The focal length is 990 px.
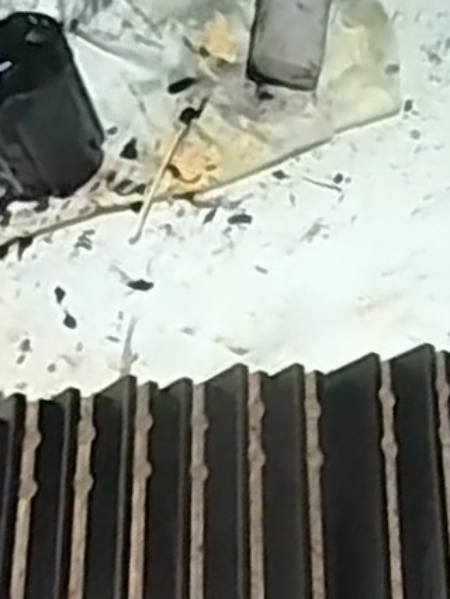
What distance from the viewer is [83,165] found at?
49.7 cm

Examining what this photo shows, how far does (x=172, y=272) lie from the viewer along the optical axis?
18.35 inches

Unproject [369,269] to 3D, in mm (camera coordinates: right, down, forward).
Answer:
(66, -14, 451)

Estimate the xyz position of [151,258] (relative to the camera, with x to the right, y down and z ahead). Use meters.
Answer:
(-0.034, -0.019, 0.470)

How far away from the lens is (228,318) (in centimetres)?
45.0

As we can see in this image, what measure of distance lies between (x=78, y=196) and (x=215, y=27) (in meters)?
0.11

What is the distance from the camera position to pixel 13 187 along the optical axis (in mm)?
486

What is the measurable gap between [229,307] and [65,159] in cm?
10.9

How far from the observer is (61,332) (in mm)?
460

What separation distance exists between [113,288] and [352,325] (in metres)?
0.11

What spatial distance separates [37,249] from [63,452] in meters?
0.13

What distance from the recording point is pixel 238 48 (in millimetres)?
505

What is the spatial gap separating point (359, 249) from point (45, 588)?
20.5 cm

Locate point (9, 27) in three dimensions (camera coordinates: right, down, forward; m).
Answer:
(-0.095, -0.120, 0.467)

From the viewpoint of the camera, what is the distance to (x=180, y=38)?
0.51m

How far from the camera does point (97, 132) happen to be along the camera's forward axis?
497 mm

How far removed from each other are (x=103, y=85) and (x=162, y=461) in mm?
216

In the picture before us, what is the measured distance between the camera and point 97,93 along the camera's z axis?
510mm
